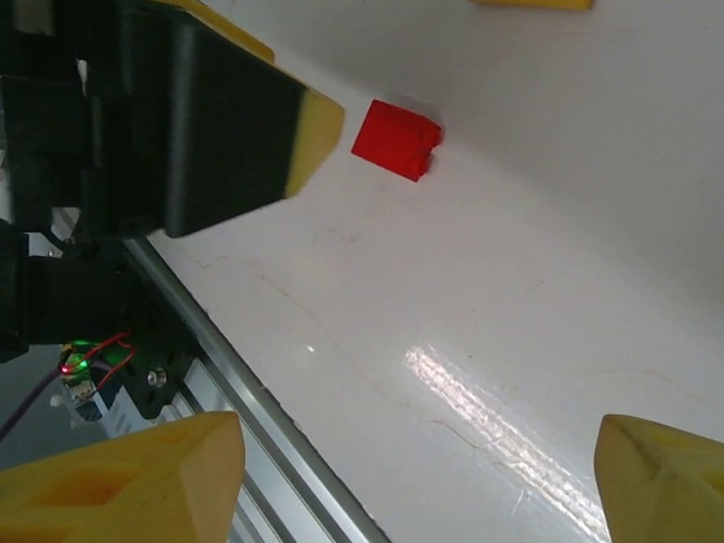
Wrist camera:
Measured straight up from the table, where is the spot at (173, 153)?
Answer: 146 mm.
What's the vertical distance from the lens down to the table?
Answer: 222 mm.
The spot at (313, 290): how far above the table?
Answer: 0 mm.
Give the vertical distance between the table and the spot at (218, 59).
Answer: 147 mm.
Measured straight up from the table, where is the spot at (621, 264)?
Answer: 0 mm.
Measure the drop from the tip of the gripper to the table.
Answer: 139 mm.
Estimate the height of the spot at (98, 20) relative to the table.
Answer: 154 mm.
